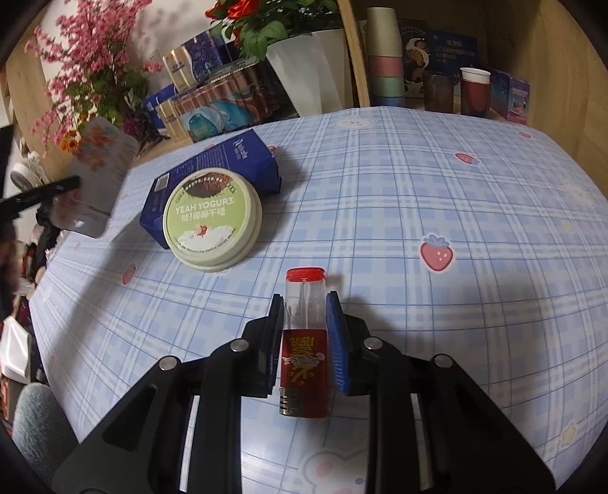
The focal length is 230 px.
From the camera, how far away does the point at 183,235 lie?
0.558ft

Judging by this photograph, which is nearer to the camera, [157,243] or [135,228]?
[157,243]

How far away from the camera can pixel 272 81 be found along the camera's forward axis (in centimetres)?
50.0

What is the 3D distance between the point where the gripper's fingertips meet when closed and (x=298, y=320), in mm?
12

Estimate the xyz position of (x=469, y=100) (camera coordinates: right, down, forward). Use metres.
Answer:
(0.328, -0.284, 0.311)

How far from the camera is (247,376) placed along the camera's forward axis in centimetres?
6.7

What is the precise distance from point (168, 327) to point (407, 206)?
8.52 inches

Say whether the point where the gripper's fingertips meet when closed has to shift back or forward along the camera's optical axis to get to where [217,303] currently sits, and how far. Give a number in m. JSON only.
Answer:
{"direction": "forward", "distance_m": 0.029}

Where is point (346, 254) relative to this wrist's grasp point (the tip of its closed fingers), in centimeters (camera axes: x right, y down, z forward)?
(2.9, -2.9, 3.4)

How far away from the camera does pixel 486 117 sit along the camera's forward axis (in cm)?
31.7

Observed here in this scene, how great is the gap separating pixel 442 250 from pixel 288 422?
0.479 feet

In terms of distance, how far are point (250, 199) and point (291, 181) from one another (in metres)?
0.080

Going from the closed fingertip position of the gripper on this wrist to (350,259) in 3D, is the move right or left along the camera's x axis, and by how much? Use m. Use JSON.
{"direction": "right", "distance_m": 0.030}

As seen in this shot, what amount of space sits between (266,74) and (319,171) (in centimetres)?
43.2

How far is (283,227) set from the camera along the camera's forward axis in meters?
0.197

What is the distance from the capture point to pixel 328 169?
24.5cm

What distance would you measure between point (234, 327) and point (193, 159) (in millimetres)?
227

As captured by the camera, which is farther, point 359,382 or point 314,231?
point 314,231

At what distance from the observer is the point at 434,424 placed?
4.4cm

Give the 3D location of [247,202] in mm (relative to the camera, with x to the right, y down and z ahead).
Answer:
(-44, -32, 175)

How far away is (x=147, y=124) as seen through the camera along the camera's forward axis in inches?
30.33

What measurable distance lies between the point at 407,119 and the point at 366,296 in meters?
0.316

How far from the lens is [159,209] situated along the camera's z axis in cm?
20.7

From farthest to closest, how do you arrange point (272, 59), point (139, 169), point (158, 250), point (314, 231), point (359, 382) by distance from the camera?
point (139, 169)
point (272, 59)
point (158, 250)
point (314, 231)
point (359, 382)

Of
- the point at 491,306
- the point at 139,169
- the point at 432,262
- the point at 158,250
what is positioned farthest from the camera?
the point at 139,169

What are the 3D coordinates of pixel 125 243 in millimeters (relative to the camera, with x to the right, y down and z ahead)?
(-250, 0, 257)

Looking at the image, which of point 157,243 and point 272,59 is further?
point 272,59
